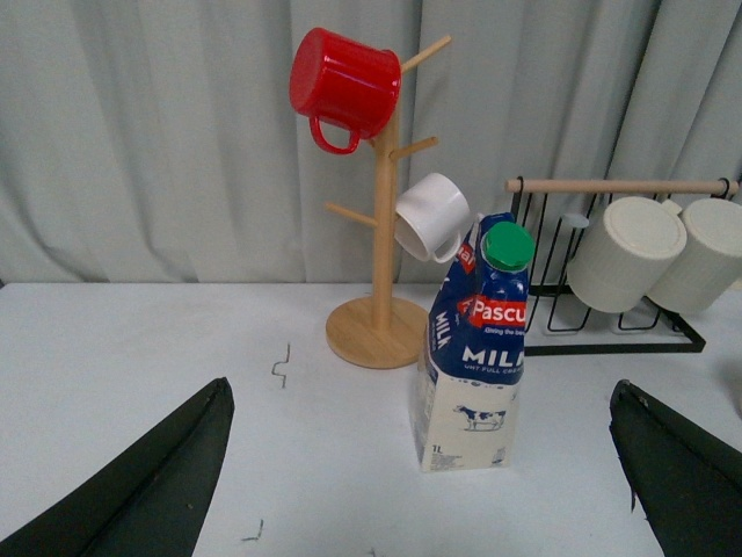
If the mug tree were picked up and set down right beside the milk, would it have moved mostly toward the camera or away from the camera?
[A] away from the camera
[B] toward the camera
-> B
Which direction should the milk be pushed, away from the camera or toward the camera, so it ends up the same distance from the lens as the mug tree?
[A] toward the camera
[B] away from the camera
-> B
